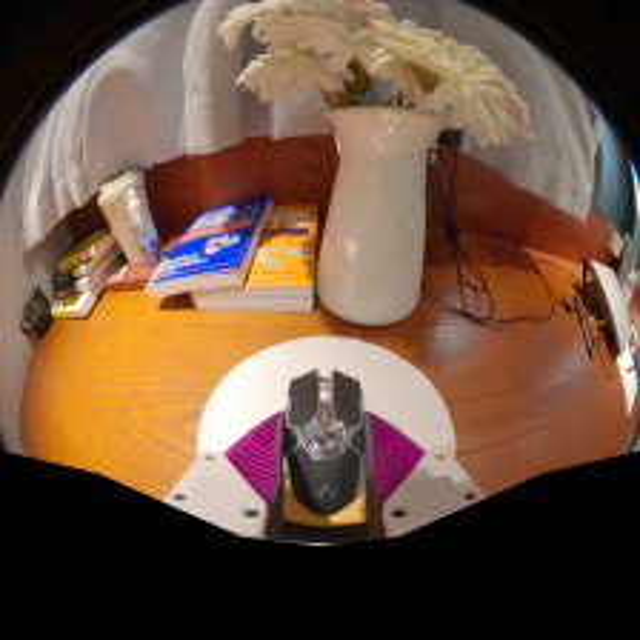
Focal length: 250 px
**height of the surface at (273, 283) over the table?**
It's 3.7 cm up.

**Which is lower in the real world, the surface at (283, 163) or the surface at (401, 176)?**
It's the surface at (283, 163).

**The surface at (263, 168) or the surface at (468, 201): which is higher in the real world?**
It's the surface at (263, 168).

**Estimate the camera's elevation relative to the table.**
The camera is at 21.5 cm.

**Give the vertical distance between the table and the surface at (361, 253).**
Its height is 8.4 cm.

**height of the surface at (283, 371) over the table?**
It's 0.0 cm up.

